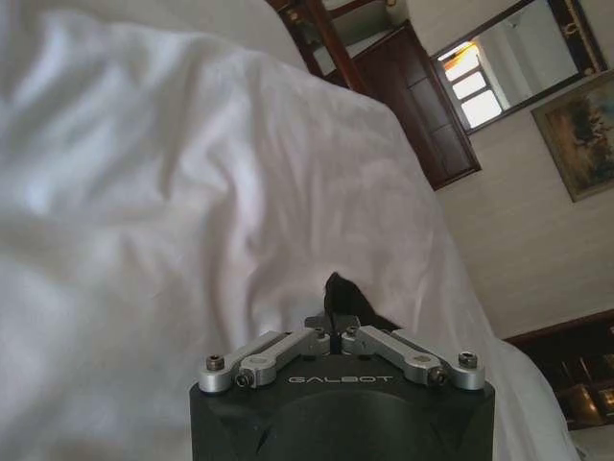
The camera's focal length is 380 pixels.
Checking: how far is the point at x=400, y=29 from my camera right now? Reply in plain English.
It's roughly 2.62 m from the lens.
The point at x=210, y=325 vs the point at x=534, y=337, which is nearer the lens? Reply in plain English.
The point at x=210, y=325 sits closer.
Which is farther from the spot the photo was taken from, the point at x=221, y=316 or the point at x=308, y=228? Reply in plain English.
I think the point at x=308, y=228.
